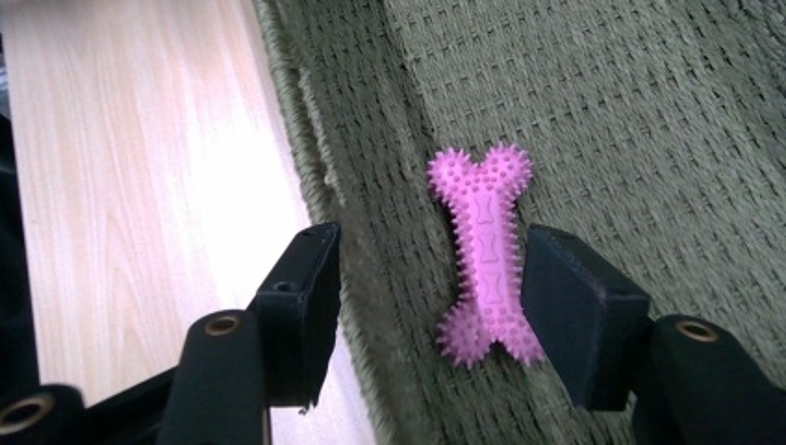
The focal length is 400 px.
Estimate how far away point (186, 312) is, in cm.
26.3
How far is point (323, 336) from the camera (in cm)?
8.2
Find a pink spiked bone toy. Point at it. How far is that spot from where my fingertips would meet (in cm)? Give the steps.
Where the fingertips would meet: at (424, 245), depth ≈ 11.2 cm
Pink spiked bone toy: at (479, 190), depth ≈ 21.6 cm
Forward = object depth − fingertip depth = 21.6 − 11.2 = 10.4 cm
Right of the fingertips ≈ 3.8 cm
Down from the fingertips ≈ -2.4 cm
Total distance = √(forward² + right² + down²) = √(10.4² + 3.8² + (-2.4)²) = 11.3 cm
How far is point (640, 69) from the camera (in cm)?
24.5
